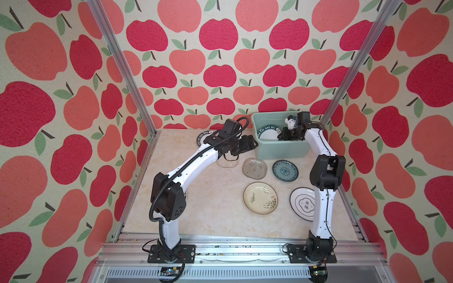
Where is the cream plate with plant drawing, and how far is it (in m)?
(260, 198), 0.922 m
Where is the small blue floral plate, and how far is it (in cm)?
(286, 171), 102.3 cm
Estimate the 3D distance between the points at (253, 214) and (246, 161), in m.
0.313
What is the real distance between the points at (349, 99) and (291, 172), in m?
0.513
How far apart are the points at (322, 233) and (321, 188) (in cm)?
17.7
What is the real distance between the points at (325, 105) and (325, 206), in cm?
72.2
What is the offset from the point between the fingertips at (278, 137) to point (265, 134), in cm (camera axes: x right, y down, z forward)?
-6.1, -2.0, 6.0
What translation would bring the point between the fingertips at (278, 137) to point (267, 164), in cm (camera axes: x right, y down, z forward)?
-6.0, 16.5, 1.2
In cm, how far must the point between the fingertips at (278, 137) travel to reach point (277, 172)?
20.8
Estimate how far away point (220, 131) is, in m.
0.660
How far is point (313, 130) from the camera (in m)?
0.757
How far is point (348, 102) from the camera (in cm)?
96.9
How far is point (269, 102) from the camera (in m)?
1.100
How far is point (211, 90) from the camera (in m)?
1.037
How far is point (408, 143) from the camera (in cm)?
64.5
